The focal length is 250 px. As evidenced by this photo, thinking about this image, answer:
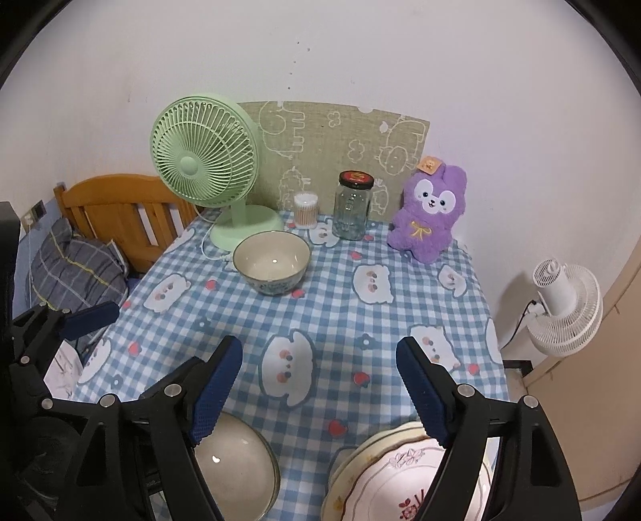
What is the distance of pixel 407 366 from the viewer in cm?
9.9

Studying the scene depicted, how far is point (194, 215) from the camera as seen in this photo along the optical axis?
0.62 meters

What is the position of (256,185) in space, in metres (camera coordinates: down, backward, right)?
(-0.229, -0.584, -0.158)

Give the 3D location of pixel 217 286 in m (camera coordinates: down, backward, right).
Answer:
(0.020, -0.425, -0.185)

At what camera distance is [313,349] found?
34.9cm

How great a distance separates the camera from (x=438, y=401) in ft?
0.23

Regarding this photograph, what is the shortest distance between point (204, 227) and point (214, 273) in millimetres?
174

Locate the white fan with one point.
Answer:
[565, 309]

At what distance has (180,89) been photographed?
405 mm

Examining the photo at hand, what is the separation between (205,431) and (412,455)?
0.795 feet

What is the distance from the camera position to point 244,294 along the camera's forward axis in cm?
41.6

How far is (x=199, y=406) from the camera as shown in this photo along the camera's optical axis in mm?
67

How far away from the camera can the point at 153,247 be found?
77.7 cm

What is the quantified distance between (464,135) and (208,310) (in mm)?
625

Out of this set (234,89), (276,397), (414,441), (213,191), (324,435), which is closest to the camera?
(414,441)

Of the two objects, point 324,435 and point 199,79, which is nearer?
point 324,435

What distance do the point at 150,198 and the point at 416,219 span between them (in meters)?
0.74

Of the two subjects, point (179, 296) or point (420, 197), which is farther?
point (420, 197)
